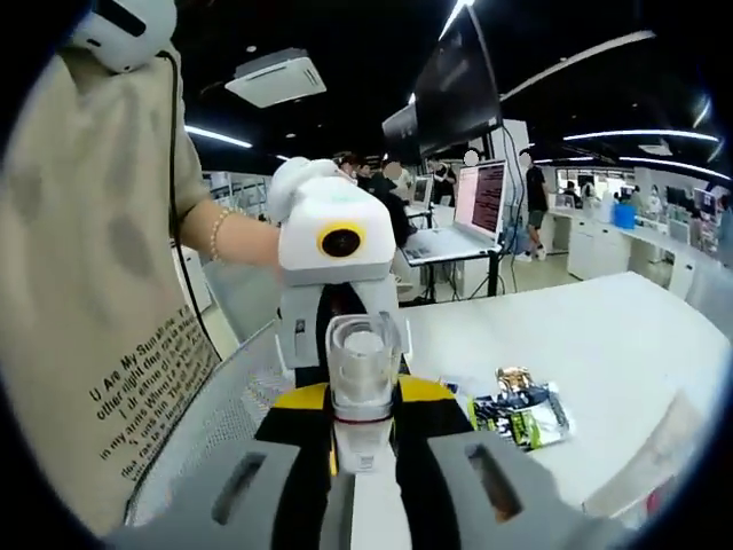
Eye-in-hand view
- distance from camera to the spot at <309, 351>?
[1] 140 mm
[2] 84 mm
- 1
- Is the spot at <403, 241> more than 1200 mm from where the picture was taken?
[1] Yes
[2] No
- 2
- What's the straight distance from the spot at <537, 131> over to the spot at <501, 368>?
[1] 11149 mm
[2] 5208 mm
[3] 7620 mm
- 2
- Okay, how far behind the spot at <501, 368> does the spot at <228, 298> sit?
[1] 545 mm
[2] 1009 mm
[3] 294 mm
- 3
